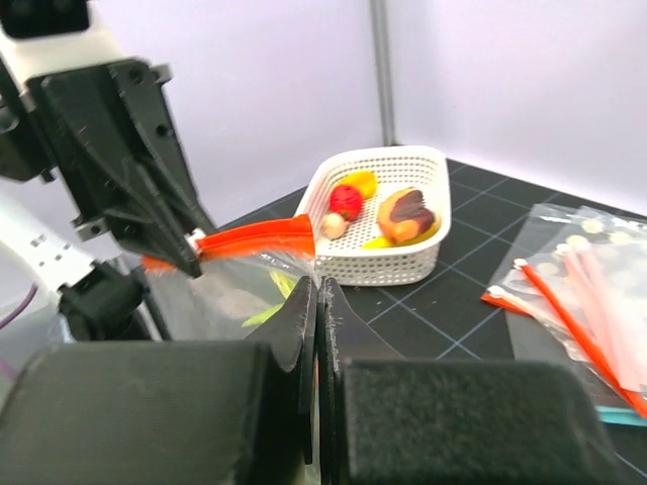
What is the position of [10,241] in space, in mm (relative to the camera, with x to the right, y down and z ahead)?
(-358, 0, 446)

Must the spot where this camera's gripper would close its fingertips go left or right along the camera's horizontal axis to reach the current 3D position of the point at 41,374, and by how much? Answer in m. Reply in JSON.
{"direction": "left", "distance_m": 0.021}

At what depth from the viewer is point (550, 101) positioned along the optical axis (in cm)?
69.0

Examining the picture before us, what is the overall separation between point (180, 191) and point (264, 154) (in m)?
0.694

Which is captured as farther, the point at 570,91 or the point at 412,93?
the point at 412,93

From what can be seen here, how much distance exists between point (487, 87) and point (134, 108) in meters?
0.748

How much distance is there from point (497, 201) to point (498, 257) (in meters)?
0.168

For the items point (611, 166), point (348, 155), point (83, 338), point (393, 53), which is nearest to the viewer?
point (83, 338)

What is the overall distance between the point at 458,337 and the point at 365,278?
155mm

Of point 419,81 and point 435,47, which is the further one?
point 419,81

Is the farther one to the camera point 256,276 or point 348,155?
point 348,155

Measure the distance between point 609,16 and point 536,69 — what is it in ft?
0.410

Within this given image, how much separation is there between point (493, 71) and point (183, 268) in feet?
2.480

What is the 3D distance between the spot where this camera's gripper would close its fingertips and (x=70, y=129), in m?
0.153

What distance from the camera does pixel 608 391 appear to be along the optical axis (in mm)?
403

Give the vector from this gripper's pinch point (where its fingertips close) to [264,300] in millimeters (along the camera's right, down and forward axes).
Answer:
(-28, 12, 51)

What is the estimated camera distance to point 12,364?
0.592m

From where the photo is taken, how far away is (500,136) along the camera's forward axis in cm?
80.3

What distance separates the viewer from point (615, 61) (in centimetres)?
58.9

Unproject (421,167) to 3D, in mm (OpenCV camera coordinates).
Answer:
(190, -148, 784)

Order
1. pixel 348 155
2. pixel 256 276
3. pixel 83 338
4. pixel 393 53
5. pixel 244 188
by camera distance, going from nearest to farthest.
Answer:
pixel 256 276 < pixel 83 338 < pixel 348 155 < pixel 244 188 < pixel 393 53

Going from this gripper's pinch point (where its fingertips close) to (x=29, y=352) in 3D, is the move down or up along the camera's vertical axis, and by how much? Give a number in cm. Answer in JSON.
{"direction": "down", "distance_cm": 15.2}

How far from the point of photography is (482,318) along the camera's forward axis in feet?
1.690

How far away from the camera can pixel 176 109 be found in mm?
741

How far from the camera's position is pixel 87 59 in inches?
8.27

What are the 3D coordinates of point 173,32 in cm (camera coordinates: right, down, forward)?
(-26.7, -36.8, 69.1)

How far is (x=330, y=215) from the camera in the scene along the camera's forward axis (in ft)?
2.308
